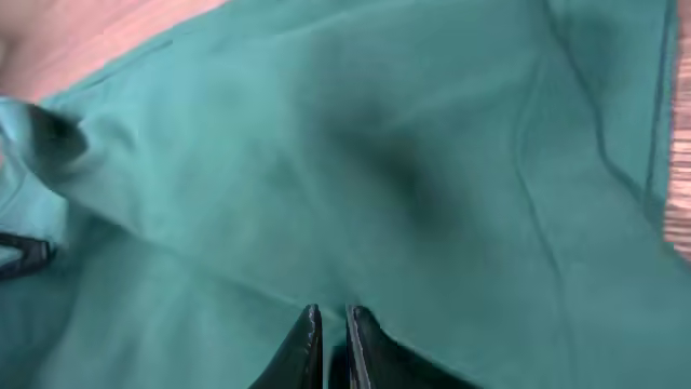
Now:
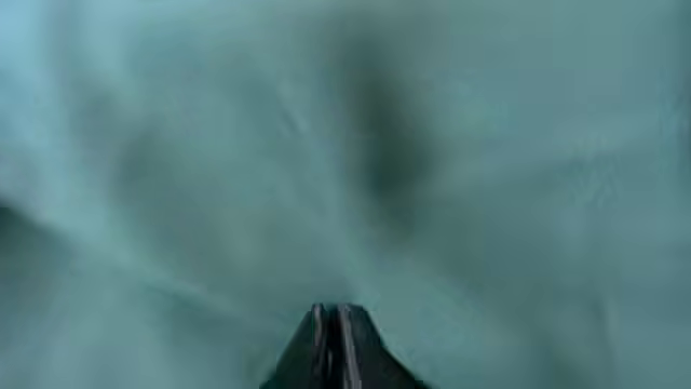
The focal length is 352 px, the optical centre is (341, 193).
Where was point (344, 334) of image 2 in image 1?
on the gripper
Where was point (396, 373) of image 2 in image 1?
on the gripper
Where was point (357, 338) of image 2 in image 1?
on the gripper
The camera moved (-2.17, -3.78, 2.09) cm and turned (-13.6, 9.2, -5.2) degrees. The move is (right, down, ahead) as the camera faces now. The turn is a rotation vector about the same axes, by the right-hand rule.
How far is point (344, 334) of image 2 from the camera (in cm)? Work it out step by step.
Match in image 1: it moves with the camera, so can't triangulate
Depth ≈ 7.4 cm
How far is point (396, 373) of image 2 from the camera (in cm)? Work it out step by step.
Match in image 1: it moves with the camera, so can't triangulate
Depth ≈ 5.9 cm
